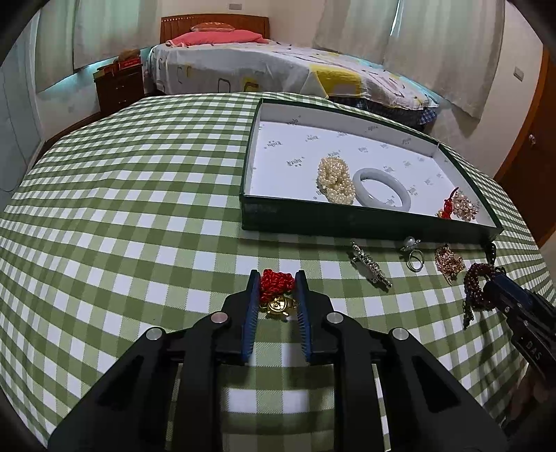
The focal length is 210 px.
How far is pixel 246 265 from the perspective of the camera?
0.456 feet

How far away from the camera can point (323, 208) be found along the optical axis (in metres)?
0.136

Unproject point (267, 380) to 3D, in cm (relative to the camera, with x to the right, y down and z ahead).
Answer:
(-0.6, 8.5, 9.3)

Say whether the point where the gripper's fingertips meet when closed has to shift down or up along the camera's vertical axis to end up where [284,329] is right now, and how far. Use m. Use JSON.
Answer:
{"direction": "down", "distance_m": 0.026}

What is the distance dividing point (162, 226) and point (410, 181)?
0.285 metres

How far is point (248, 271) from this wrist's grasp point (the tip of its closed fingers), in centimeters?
2.0

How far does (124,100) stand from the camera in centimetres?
129.7

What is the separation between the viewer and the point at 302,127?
0.938ft

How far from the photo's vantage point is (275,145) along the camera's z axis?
0.239 m

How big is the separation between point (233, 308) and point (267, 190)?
123mm

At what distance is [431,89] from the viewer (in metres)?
1.029

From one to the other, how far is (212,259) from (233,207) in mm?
50

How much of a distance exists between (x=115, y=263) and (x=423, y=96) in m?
1.720

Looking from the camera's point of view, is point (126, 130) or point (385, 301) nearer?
point (385, 301)

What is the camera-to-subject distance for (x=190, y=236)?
0.148 metres

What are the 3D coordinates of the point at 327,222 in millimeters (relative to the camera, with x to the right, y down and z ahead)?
(35, -2, 148)

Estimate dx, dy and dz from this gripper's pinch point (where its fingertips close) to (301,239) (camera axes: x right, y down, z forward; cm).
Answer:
(1.8, -2.4, 2.9)

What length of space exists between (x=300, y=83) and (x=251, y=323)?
54.8cm

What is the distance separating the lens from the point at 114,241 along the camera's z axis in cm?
13.3

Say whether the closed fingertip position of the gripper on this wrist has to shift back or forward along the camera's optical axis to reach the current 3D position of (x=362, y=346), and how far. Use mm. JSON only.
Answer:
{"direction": "back", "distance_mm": 72}

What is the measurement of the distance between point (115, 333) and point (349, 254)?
0.571 ft

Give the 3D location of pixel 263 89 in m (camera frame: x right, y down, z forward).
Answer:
(-0.044, -0.404, 0.553)

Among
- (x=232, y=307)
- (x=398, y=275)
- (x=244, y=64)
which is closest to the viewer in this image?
(x=232, y=307)

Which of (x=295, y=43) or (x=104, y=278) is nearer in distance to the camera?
(x=104, y=278)

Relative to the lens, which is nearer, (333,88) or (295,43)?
(333,88)

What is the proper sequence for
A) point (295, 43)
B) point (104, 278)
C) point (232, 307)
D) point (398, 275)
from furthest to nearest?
point (295, 43), point (398, 275), point (104, 278), point (232, 307)

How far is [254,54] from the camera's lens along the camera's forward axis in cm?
51.5
